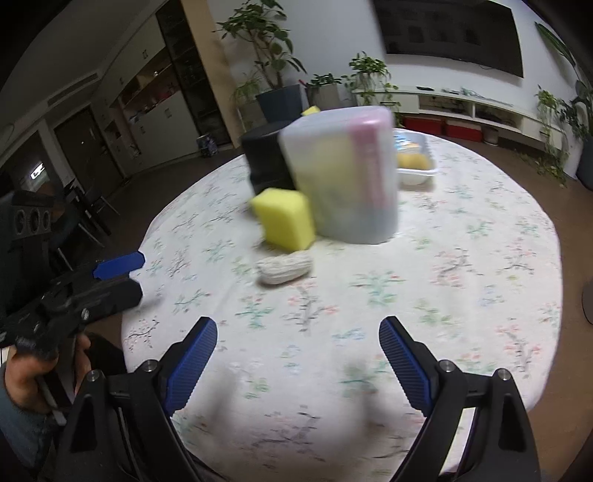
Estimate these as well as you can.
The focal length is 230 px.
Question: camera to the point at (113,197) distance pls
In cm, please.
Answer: Close to 292.7 centimetres.

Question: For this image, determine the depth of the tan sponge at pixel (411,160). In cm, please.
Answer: The depth is 26.9 centimetres.

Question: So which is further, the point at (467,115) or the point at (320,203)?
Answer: The point at (467,115) is deeper.

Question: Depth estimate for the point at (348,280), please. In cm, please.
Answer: About 19.9 centimetres.

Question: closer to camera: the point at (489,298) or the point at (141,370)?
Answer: The point at (141,370) is closest.

